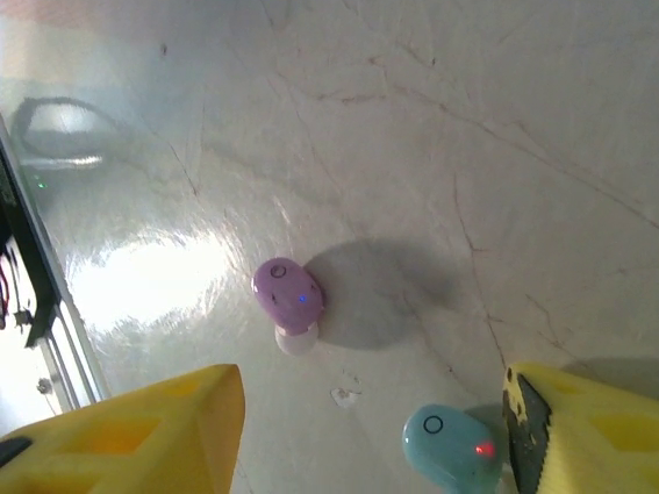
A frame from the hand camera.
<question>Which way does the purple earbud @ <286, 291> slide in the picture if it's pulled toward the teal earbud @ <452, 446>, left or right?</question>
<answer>Right.</answer>
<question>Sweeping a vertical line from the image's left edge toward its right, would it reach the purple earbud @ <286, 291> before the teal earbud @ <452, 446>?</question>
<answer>Yes.</answer>
